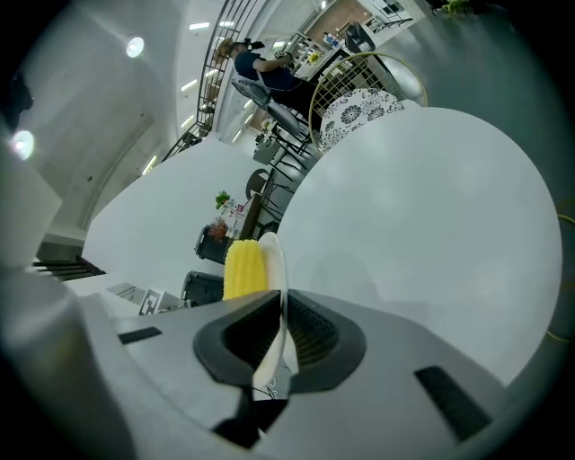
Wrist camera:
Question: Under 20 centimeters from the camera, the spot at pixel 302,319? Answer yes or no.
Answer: yes

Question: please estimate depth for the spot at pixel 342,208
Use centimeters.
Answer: Looks like 23.6 centimeters.

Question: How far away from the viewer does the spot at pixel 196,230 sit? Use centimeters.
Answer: It's roughly 242.6 centimeters from the lens.

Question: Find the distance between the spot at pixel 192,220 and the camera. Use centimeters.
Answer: 243.0 centimeters.

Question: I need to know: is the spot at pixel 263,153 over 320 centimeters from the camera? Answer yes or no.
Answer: no

